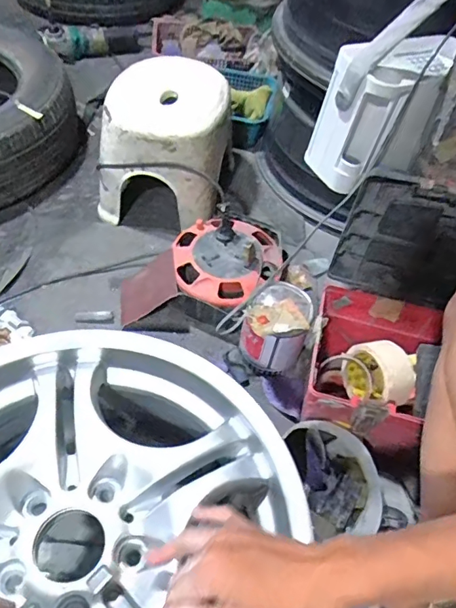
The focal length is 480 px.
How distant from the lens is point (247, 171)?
1.091 metres

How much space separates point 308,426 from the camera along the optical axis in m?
0.666

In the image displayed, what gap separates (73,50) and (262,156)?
0.627m

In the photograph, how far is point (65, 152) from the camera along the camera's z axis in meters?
1.010

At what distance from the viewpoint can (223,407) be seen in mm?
565

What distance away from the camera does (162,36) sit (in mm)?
1319

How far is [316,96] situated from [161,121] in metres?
0.277

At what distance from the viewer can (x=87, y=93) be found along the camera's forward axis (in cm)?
120.1

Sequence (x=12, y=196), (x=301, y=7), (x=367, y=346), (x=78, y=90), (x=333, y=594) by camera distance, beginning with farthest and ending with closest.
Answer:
1. (x=78, y=90)
2. (x=12, y=196)
3. (x=301, y=7)
4. (x=367, y=346)
5. (x=333, y=594)

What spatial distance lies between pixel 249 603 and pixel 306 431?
0.365 meters

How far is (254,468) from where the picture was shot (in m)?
0.525

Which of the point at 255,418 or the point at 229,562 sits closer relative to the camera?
the point at 229,562

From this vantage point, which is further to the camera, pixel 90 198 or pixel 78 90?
pixel 78 90

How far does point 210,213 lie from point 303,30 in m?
0.353

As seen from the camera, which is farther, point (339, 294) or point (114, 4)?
point (114, 4)

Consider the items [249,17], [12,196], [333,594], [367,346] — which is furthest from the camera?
[249,17]

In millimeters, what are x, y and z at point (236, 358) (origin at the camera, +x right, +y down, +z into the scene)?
(14, 89, 782)

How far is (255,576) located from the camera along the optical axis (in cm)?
33.7

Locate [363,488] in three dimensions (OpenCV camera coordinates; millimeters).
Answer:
(183, 250, 652)

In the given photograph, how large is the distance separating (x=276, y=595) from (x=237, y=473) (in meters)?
0.192

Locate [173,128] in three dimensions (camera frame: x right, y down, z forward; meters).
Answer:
(-0.093, -0.302, 0.830)

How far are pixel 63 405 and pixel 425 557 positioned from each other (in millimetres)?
427

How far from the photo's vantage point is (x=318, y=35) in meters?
0.810
